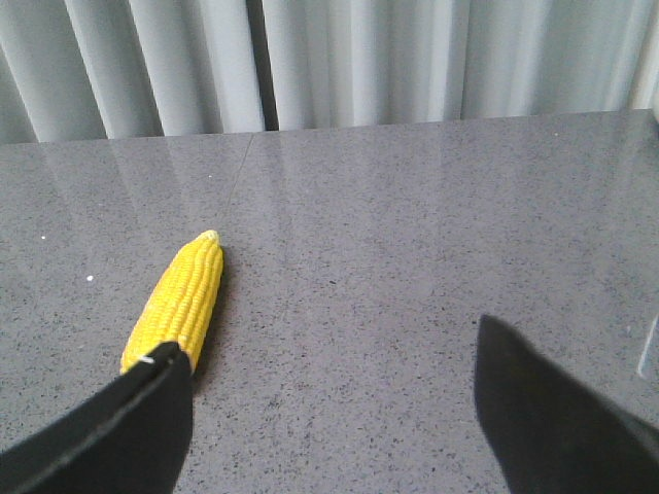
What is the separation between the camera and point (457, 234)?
50.3 centimetres

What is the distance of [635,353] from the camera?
0.368 m

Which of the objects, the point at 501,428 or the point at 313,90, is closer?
the point at 501,428

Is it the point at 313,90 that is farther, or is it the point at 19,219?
the point at 313,90

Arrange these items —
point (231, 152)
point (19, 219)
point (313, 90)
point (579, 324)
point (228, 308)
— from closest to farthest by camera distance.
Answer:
point (579, 324)
point (228, 308)
point (19, 219)
point (231, 152)
point (313, 90)

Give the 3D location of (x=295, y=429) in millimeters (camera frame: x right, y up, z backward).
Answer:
(-20, -128, -334)

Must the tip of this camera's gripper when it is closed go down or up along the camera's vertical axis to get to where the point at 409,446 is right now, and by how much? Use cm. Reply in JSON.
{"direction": "down", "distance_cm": 10.0}

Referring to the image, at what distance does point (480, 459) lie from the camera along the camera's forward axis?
0.309 metres

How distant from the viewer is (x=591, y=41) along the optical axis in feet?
2.317

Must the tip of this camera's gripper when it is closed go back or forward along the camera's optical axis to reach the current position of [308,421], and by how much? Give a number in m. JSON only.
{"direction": "forward", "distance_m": 0.222}

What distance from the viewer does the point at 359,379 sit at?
1.194 ft

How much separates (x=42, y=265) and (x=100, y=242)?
56 millimetres

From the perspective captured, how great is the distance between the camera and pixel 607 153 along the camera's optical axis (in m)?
0.621

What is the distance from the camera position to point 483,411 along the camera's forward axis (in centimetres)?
11.4

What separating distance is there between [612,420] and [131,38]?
30.75 inches

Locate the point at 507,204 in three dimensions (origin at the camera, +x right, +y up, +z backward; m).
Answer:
(0.193, 0.033, -0.544)

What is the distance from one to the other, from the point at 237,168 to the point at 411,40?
0.983ft

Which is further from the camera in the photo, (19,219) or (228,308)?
(19,219)

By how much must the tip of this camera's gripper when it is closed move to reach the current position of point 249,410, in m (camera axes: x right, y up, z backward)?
(-0.055, -0.088, -0.232)

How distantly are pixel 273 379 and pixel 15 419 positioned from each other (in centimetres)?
17.7

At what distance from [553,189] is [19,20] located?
2.342ft

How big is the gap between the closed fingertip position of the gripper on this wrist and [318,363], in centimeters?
26.9

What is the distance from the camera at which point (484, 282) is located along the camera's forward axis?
0.441 m

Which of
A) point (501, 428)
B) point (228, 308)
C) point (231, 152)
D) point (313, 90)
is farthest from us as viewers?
point (313, 90)

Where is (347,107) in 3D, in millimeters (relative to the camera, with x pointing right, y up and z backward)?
(32, 190, -756)

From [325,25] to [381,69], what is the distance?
9.8 centimetres

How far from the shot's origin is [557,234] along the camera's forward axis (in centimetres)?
49.2
